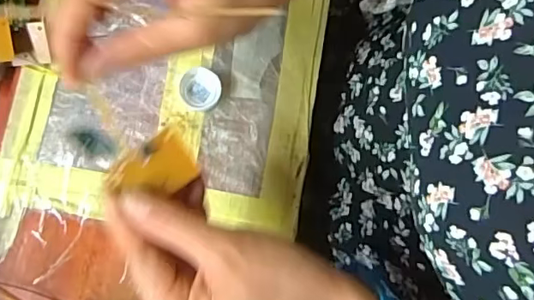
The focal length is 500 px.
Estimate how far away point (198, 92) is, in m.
0.359
